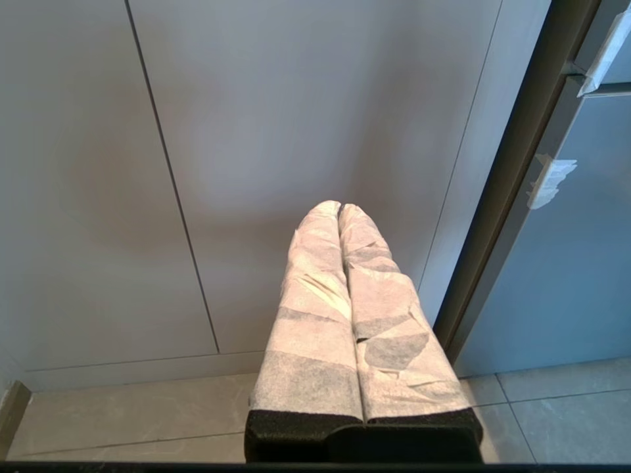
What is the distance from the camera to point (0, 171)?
61.2cm

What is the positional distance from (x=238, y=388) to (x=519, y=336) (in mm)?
711

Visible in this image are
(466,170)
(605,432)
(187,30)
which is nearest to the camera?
(187,30)

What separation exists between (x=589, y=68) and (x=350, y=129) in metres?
0.32

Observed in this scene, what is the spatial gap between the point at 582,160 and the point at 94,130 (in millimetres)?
712

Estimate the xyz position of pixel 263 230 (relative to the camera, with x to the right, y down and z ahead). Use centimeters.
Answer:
(-9.5, -1.2, 77.8)

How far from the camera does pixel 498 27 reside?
22.80 inches

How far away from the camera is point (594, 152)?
640 millimetres

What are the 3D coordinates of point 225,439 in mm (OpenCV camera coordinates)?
(-218, 494, 1023)

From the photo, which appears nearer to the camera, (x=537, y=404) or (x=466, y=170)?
(x=466, y=170)

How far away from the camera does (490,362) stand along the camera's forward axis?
43.33 inches

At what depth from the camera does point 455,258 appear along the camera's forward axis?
91.2 cm

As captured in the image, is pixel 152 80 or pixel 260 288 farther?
pixel 260 288

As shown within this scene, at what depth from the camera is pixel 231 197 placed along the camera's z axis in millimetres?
713

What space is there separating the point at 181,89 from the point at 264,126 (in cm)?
12.6

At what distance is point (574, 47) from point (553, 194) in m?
0.22

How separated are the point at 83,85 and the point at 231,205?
0.28 metres

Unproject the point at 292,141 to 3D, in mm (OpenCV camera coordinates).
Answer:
(-34, -146, 655)

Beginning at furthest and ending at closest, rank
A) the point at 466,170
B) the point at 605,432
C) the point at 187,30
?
the point at 605,432 > the point at 466,170 > the point at 187,30

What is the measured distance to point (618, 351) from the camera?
1154 millimetres

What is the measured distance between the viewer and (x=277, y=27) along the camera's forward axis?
53.5cm

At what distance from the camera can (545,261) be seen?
0.81 metres

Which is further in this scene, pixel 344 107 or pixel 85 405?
pixel 85 405
